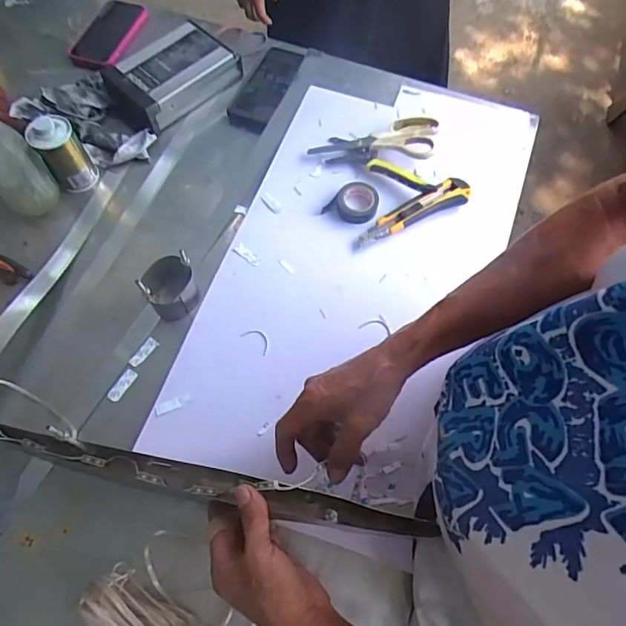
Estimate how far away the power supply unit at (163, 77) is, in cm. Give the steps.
Edges: (122, 116), (230, 48)
Real size: about 19.6 cm
Size in the image = sqrt((230 - 122)^2 + (116 - 48)^2) = 128 px
Focal length: about 470 px
Distance = focal length * real size / size in the image = 470 * 19.6 / 128 = 72.0 cm
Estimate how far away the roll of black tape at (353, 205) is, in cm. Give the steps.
Edges: (323, 207), (378, 207)
Real size: about 7.5 cm
Size in the image = 378 - 323 = 55 px
Distance = focal length * real size / size in the image = 470 * 7.5 / 55 = 64.1 cm
